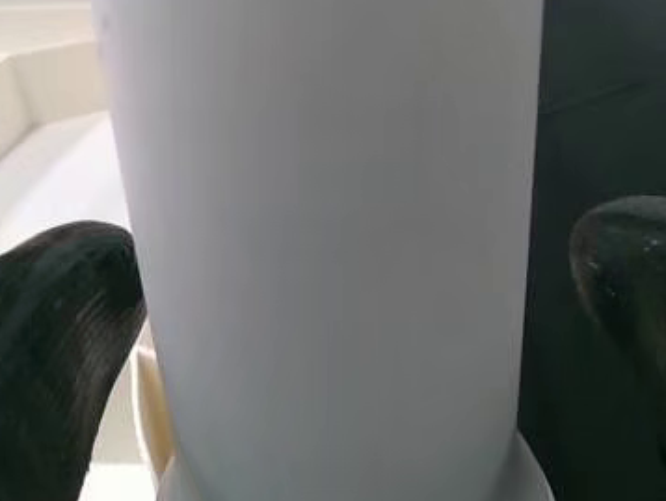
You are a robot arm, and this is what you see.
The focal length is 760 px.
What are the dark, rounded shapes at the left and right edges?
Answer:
They look like the fingers of the gripper.
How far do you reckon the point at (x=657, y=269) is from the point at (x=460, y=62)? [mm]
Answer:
The point at (x=657, y=269) and the point at (x=460, y=62) sit about 39 mm from each other.
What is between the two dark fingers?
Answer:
A smooth, pale grey cylinder-like object is between the two dark fingers.
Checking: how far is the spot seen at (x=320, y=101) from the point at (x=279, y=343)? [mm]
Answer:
The distance separating the spot seen at (x=320, y=101) and the point at (x=279, y=343) is roughly 22 mm.
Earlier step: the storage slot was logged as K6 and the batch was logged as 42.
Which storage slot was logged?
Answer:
Slot K6
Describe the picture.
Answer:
A smooth, pale grey, column-like object fills the middle of a close-up view, with a dark gripper finger on each side, a bright whitish area at left and a dark surface at right.
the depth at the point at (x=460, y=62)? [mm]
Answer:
In camera coordinates, the point at (x=460, y=62) has a depth of 59 mm.
